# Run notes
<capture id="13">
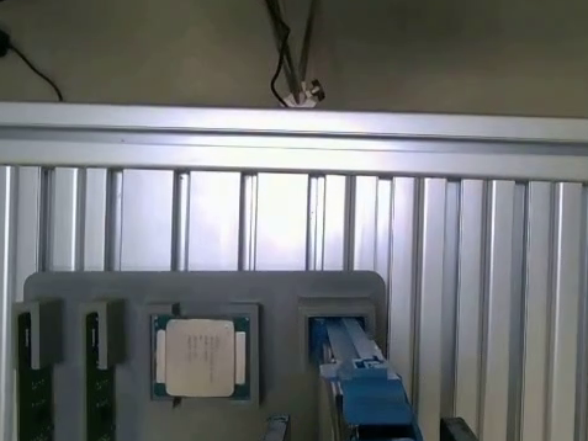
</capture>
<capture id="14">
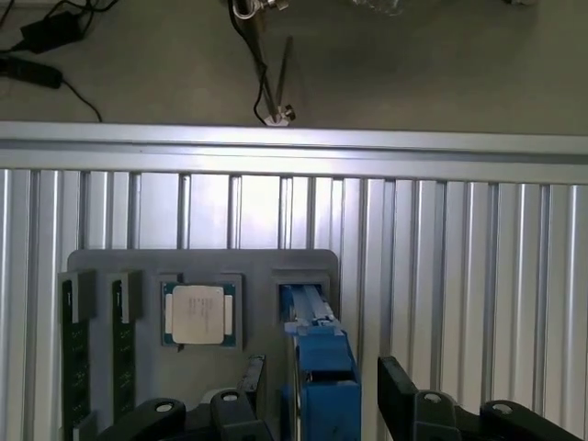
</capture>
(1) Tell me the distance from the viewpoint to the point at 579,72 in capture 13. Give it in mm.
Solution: 1128 mm.
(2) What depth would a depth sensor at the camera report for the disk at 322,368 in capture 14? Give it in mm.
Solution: 114 mm.
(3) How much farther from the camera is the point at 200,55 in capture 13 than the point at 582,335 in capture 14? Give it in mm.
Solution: 896 mm.
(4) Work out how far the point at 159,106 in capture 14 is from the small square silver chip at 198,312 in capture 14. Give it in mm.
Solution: 1043 mm.
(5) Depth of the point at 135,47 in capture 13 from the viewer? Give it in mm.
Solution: 1178 mm.
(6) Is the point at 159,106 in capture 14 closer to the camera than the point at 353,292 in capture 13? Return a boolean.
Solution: False
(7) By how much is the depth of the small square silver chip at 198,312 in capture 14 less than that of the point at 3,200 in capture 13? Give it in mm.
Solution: 39 mm.
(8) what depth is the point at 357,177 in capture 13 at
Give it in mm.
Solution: 282 mm.
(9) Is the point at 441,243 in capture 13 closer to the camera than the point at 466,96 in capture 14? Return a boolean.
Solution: True
